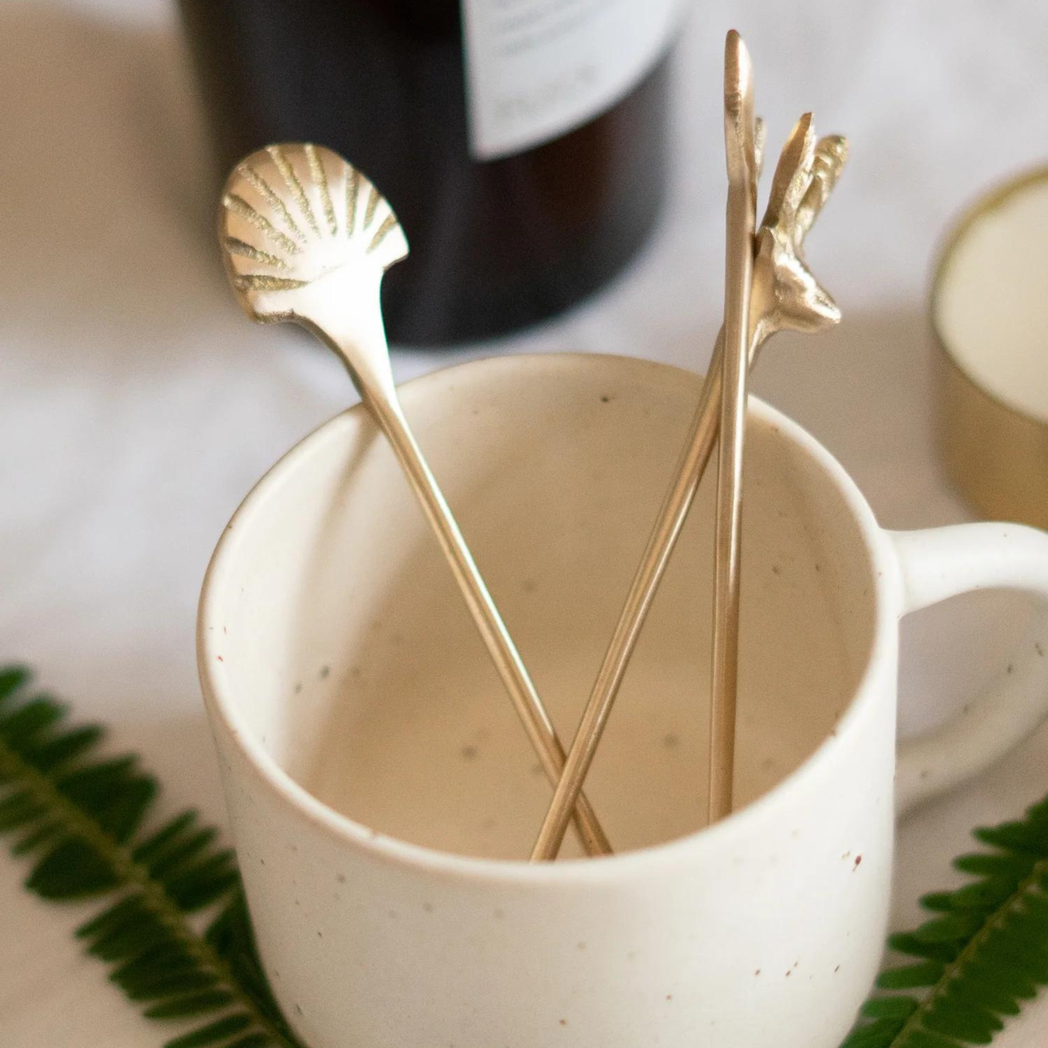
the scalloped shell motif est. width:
0.9 in
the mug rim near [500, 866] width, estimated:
3.0 in
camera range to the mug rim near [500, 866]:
9.6 in
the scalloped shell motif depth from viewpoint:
12.1 in
